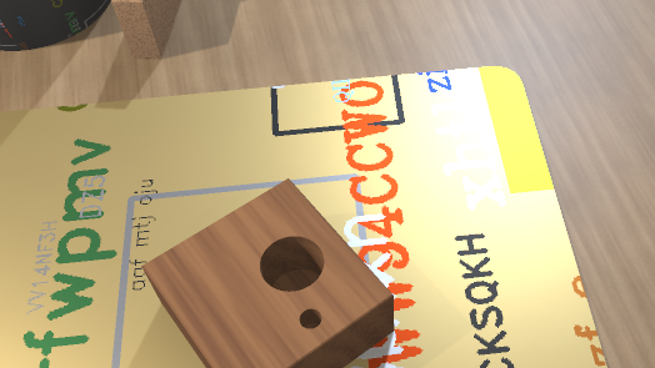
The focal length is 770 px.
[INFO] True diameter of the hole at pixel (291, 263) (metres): 0.02
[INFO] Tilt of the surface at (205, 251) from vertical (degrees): 90
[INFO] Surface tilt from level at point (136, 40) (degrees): 90
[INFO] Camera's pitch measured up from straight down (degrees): 37
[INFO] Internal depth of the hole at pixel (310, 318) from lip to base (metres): 0.01
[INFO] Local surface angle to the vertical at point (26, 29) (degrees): 6
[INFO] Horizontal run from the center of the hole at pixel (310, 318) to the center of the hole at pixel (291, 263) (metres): 0.02
